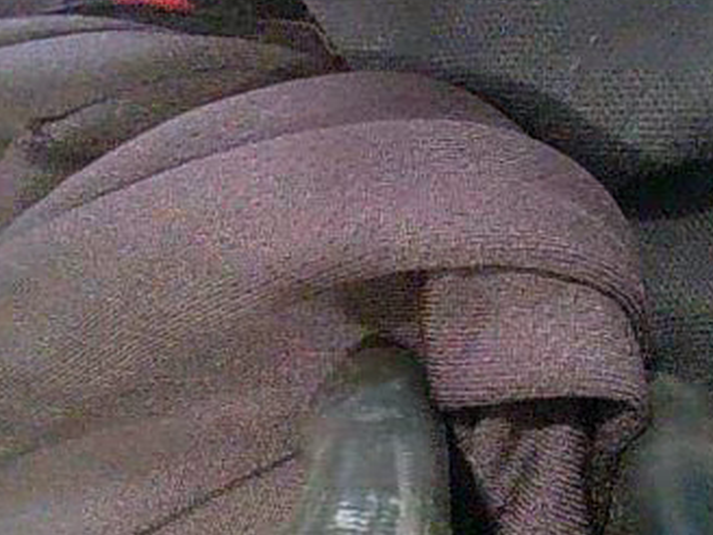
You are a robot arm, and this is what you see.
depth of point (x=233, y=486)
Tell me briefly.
10.3 cm.

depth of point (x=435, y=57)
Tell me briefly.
10.5 cm.

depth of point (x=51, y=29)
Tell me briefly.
12.6 cm.

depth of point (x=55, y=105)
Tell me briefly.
11.8 cm.

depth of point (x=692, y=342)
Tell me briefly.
9.2 cm.

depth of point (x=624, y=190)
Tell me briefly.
9.9 cm.

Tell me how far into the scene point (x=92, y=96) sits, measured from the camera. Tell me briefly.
11.8 cm.

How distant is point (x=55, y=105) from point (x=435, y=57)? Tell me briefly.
Roughly 5.0 cm.

